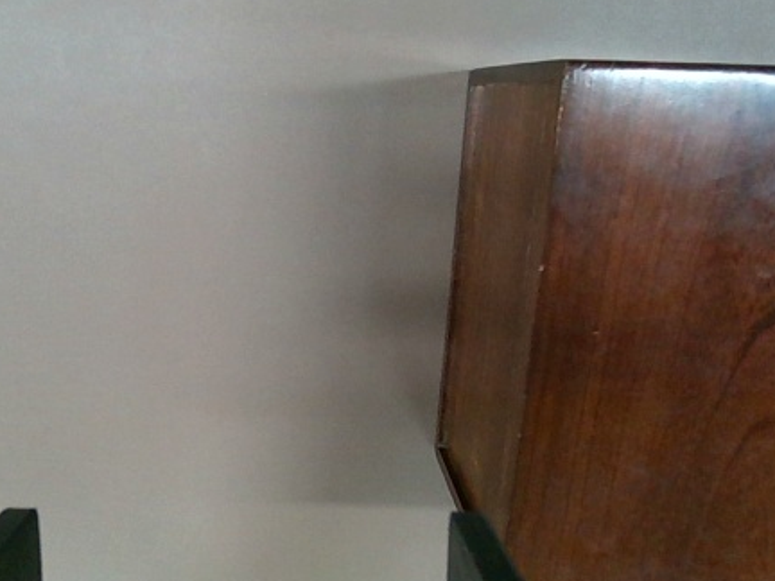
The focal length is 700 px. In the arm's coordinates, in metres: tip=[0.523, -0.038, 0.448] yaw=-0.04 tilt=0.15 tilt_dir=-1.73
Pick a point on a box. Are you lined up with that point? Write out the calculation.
Box: pixel (677, 332)
Where the gripper would land: (283, 236)
Error right in the image ≈ 0.233 m
Error up in the image ≈ -0.027 m
Image right, in the arm's axes = (cos(yaw), sin(yaw)) = (cos(-0.04), sin(-0.04)) = (0.999, -0.040)
Image up, in the arm's axes = (-sin(yaw), cos(yaw)) = (0.040, 0.999)
Move = error right * image right + error up * image up = 0.233 * (0.999, -0.040) + (-0.027) * (0.040, 0.999) = (0.232, -0.036) m
Goal = tip + move = (0.523, -0.038) + (0.232, -0.036) = (0.755, -0.074) m
Distance to move = sqrt(0.232^2 + (-0.036)^2) = 0.235 m
Lined up (within 0.02 m)? 0.235 >= 0.02, so no
